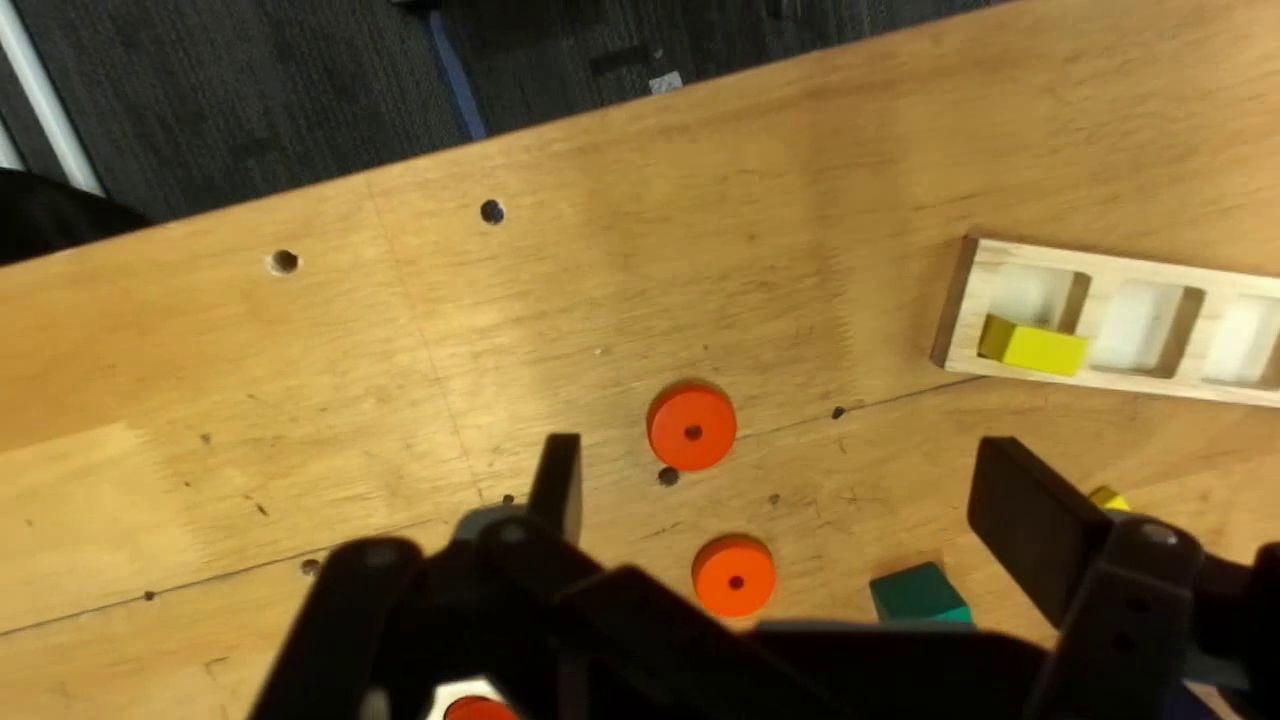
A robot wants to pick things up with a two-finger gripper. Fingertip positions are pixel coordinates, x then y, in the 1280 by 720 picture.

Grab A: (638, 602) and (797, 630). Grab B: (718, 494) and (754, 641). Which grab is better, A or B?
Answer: B

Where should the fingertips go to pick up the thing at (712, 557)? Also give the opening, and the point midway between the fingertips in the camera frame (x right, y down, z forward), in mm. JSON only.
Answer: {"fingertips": [[672, 588], [792, 548]], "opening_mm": 57, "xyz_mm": [41, 93, 332]}

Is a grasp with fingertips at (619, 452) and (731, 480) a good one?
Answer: No

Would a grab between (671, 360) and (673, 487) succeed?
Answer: Yes

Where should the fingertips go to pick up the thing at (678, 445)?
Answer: [[625, 446], [760, 400]]

